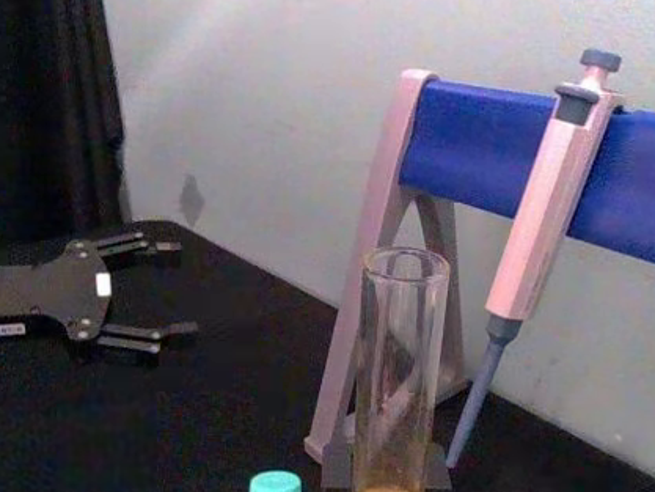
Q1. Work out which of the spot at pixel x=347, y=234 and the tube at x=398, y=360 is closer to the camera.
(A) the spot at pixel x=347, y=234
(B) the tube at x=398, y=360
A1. (B) the tube at x=398, y=360

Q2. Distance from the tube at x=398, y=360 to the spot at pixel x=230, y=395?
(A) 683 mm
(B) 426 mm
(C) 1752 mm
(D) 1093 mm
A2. (B) 426 mm

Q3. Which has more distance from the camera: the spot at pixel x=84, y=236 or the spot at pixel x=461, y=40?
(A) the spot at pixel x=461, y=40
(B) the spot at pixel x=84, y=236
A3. (B) the spot at pixel x=84, y=236

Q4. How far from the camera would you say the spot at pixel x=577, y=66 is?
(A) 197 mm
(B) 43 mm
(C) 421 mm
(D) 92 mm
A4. (C) 421 mm

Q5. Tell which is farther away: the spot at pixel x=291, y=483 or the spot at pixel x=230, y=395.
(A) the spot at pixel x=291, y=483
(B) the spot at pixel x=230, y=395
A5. (B) the spot at pixel x=230, y=395

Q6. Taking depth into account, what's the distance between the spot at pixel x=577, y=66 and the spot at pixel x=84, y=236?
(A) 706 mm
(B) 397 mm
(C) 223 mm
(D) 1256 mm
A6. (A) 706 mm

